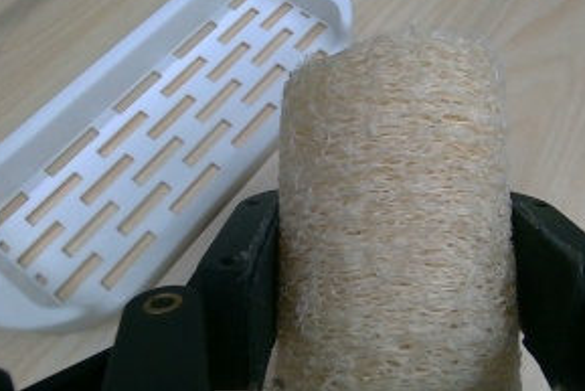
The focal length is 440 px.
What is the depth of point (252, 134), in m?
0.163
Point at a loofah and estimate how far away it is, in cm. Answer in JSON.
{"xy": [393, 248], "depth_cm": 6.4}
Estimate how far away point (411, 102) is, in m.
0.068
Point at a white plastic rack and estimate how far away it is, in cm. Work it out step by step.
Location: (124, 175)
Edges: (81, 73), (208, 223)
Apparent size = √((208 - 81)² + (223 - 73)²) = 197 px
Physical size ≈ 6.9 cm
Depth = focal length · physical size / apparent size = 440 · 6.9 / 197 = 15.4 cm
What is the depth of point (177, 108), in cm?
16.5
